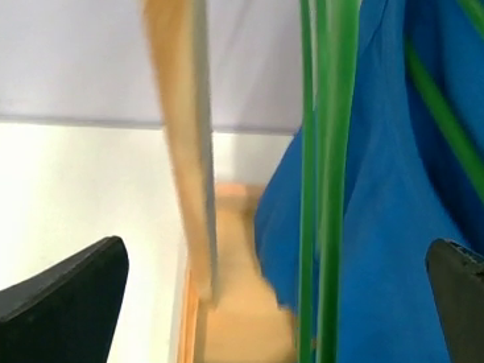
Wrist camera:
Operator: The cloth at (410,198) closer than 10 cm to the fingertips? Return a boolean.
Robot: false
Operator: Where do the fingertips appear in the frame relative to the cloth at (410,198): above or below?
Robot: below
